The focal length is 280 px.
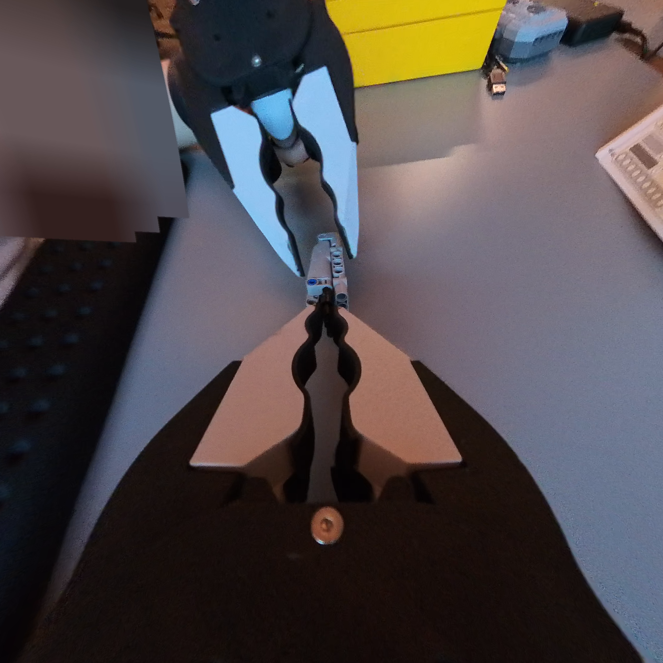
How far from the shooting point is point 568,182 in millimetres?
225

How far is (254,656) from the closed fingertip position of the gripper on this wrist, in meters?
0.13

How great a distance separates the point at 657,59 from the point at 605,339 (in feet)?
1.26

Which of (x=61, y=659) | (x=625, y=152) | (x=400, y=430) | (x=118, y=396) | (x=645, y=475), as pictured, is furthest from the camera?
(x=625, y=152)

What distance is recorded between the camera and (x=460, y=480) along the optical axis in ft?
0.20

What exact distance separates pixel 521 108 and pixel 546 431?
1.066 ft

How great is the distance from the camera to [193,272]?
22.3cm

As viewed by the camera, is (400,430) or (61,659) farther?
(400,430)

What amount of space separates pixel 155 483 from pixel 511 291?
0.21 m

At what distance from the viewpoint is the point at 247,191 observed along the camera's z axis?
16.6 centimetres

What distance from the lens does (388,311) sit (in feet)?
0.61

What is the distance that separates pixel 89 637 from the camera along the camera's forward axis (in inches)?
1.52

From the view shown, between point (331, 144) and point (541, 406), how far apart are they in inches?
7.27

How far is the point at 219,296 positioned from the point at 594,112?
0.39m

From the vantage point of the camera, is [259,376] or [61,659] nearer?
[61,659]

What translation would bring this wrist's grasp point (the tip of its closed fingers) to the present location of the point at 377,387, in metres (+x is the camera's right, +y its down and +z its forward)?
(0.016, 0.030, -0.068)

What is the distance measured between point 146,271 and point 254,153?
12.9 cm

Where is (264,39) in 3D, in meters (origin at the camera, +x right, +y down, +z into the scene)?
(-0.036, -0.156, 0.148)

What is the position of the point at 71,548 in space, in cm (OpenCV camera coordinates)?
(-13.0, 10.8, 13.9)

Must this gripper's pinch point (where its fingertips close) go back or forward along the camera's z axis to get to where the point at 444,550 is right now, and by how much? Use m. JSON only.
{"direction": "back", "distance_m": 0.106}

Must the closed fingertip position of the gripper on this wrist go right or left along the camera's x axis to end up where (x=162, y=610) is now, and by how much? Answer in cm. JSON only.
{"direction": "left", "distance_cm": 2.3}

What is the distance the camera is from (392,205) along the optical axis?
236 mm

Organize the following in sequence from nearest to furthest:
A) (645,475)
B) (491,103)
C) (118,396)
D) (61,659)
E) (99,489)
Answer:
(61,659)
(645,475)
(99,489)
(118,396)
(491,103)

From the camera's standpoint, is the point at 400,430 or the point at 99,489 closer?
the point at 400,430

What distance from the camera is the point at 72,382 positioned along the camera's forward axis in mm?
163

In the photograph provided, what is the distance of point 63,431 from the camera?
0.15 meters

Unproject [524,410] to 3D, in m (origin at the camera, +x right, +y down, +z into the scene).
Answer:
(0.102, 0.042, 0.147)
